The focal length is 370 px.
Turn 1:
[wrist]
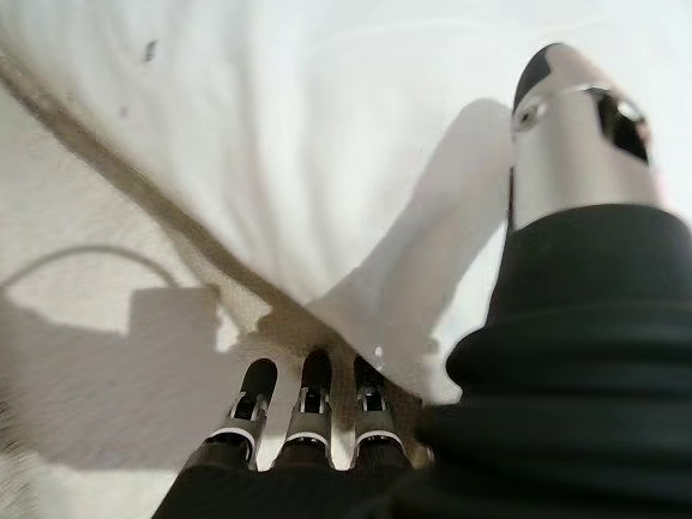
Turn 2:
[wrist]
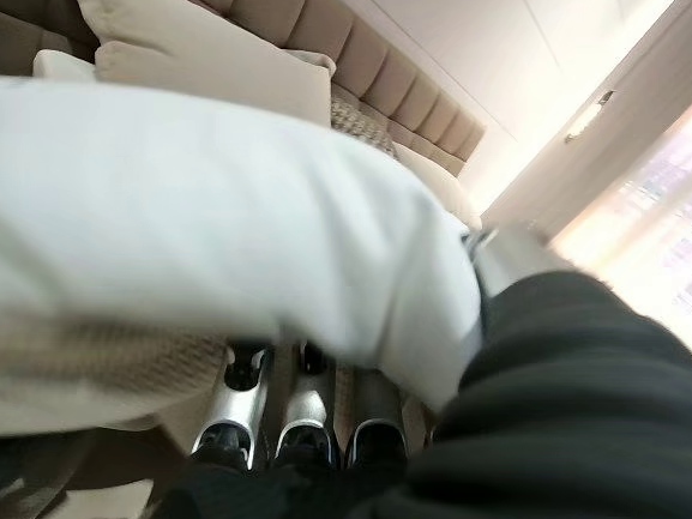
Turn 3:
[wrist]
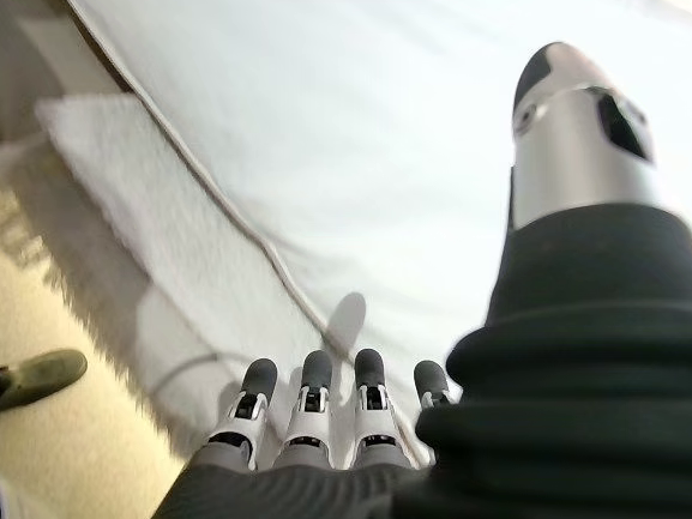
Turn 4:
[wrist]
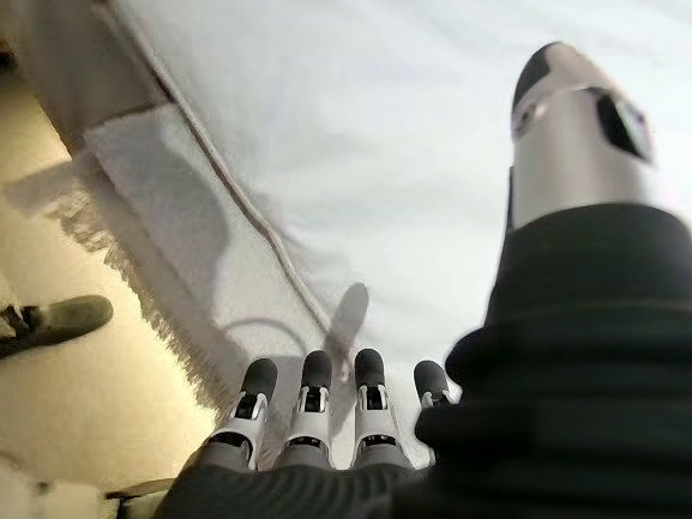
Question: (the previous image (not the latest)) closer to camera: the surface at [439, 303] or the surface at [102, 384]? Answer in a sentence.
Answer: It looks like the surface at [439, 303] is nearer.

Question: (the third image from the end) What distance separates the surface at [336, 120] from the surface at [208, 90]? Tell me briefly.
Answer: Around 41.6 centimetres.

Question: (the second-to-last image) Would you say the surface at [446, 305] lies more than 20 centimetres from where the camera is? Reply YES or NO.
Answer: YES

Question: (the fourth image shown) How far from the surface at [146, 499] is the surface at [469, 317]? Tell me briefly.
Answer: Best guess: 49.9 centimetres.

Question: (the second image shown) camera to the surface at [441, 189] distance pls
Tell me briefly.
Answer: Looks like 152.1 centimetres.

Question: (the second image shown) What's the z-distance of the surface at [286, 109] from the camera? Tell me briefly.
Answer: Looks like 98.8 centimetres.

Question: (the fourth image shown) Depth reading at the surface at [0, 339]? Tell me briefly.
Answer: Somewhere near 53.5 centimetres.

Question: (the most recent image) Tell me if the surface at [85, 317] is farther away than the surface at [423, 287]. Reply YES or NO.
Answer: YES

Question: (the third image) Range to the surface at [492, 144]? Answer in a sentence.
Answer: It's about 37.3 centimetres away.

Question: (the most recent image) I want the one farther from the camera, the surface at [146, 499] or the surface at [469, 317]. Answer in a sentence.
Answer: My answer is the surface at [146, 499].

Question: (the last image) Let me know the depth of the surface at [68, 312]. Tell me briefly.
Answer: 56.8 centimetres.

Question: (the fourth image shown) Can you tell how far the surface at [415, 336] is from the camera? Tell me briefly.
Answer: Approximately 26.9 centimetres.

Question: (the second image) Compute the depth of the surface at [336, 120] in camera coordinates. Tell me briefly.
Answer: Depth: 114.2 centimetres.

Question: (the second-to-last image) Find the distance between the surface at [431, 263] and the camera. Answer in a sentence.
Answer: I'd say 30.6 centimetres.

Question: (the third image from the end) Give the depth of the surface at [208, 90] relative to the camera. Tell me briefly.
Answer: Around 83.3 centimetres.

